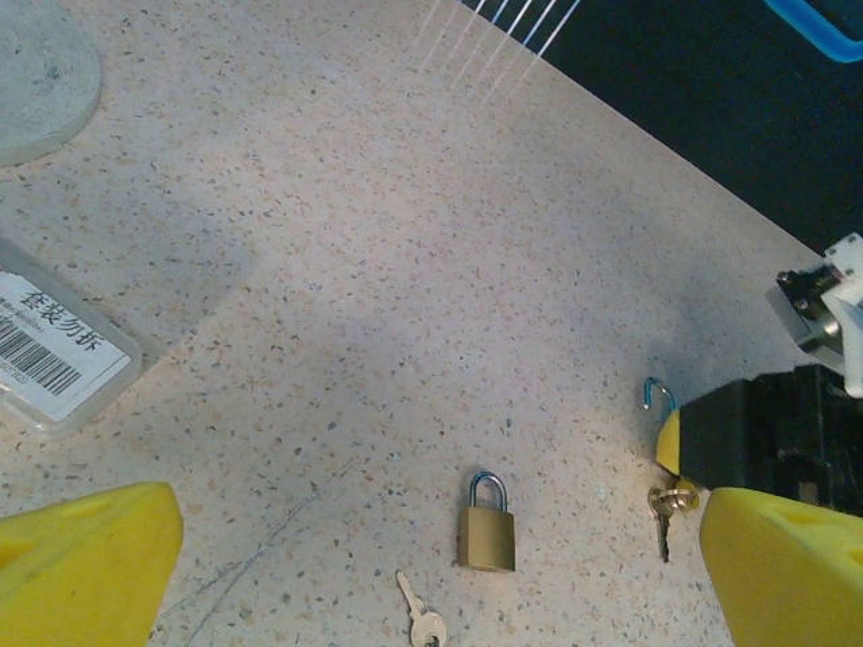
**Question:** Horizontally in the photo, is the path from the grey disc to the loose silver key to the right or to the left?
**Answer:** right

**Question:** Is the claw hovering to the left of the small brass padlock? True or false?
**Answer:** true

**Question:** For a robot that picked up the small brass padlock, which way would it carry it to reach the barcode label, left or right in the frame?
**Answer:** left

**Question:** Would the gripper's fingertips be short of the grey disc after a 100 mm push forward? True or false?
**Answer:** true

**Question:** which way does the small brass padlock move in the image to get to the barcode label, up or down?
**Answer:** up

**Question:** Hey, in this wrist-cam shot, is the grey disc down or up from the loose silver key?
**Answer:** up

